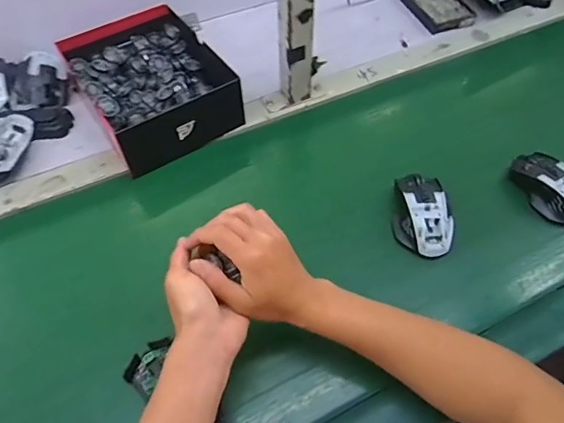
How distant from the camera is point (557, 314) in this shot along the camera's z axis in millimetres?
531

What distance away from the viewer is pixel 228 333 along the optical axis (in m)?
0.433

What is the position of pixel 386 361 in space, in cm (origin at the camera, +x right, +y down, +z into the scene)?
(10.2, 14.4, 47.1)

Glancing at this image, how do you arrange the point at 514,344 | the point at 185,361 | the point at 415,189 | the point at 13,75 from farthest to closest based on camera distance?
the point at 13,75 > the point at 415,189 > the point at 514,344 > the point at 185,361

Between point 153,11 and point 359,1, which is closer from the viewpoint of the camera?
point 153,11

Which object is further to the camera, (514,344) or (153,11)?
(153,11)

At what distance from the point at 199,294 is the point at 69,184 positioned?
330 mm

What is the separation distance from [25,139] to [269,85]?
42.7 cm

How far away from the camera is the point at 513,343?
534mm

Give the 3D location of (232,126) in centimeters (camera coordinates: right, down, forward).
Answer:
(-7.3, -12.8, 69.9)

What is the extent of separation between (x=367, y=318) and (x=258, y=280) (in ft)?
0.379

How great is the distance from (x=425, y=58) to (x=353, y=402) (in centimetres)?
56.4

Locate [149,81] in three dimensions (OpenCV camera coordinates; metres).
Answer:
(-0.204, -0.201, 0.722)

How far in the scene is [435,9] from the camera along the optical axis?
2.798 ft

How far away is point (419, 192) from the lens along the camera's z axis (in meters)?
0.596

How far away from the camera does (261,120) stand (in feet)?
2.348

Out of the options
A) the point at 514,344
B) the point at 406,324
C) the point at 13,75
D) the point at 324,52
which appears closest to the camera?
the point at 406,324

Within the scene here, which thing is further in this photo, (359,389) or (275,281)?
(359,389)

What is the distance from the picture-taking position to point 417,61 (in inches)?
30.83

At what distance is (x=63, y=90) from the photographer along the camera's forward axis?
0.732m

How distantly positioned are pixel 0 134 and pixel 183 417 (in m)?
0.509

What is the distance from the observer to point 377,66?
30.83 inches

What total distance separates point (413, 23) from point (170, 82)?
0.457 meters
